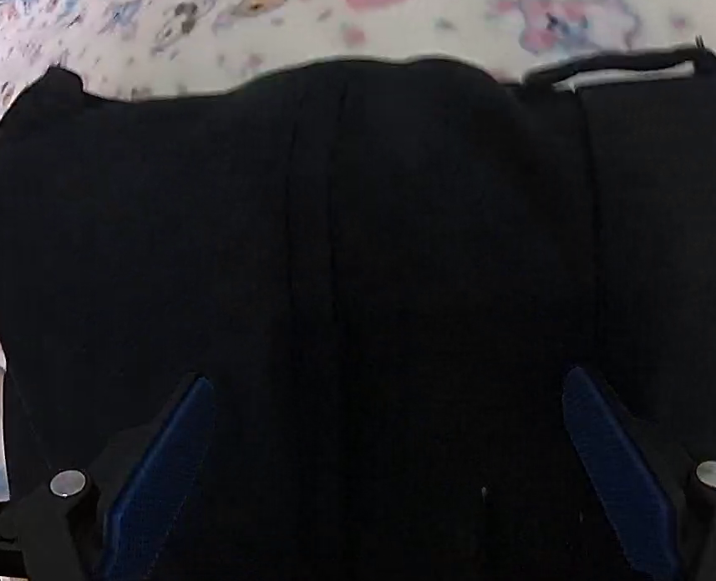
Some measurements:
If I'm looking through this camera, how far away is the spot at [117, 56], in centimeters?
27.4
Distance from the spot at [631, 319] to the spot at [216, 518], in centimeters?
11.4
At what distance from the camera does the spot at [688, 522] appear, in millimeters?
63
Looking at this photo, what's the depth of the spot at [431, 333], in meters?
0.113
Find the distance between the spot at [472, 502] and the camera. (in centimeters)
10.9
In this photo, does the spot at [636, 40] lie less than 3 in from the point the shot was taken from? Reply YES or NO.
NO
